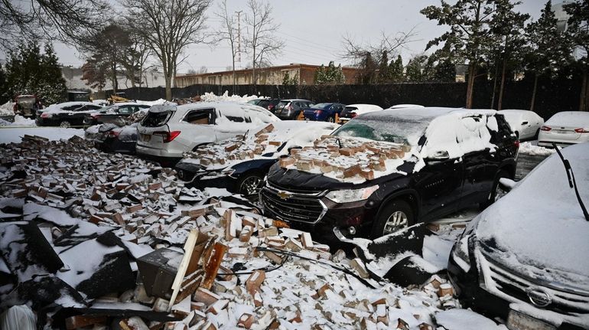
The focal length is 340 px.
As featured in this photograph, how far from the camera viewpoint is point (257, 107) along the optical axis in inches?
326

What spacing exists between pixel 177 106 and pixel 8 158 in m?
4.15

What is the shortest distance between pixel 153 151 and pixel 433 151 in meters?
5.60

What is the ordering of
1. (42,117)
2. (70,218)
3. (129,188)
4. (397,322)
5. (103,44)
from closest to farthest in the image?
(397,322), (70,218), (129,188), (103,44), (42,117)

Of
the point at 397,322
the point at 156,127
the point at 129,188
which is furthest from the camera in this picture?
the point at 156,127

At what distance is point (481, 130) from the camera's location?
5.48 m

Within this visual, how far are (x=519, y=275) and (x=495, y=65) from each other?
2014 centimetres

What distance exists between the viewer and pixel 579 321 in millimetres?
2271

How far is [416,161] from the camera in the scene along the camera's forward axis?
438cm

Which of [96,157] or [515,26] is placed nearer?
[96,157]

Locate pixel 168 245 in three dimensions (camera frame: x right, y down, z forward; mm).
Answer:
(-1386, 885, 3770)

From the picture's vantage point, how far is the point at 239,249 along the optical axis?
377cm

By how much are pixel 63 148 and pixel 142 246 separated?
775cm

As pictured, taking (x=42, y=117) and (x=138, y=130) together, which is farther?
(x=42, y=117)

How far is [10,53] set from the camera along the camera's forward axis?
14703mm

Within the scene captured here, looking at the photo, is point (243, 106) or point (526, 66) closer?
point (243, 106)

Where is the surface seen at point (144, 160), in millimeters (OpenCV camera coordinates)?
(-3604, -110, 8203)

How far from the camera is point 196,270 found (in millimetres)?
2977

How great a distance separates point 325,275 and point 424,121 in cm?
277

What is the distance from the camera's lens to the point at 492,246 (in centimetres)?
291

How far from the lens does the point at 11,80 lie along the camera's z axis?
33.0m

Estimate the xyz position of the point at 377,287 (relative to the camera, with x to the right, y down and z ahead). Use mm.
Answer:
(817, 1205, 3367)

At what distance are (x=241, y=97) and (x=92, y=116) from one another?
17563mm
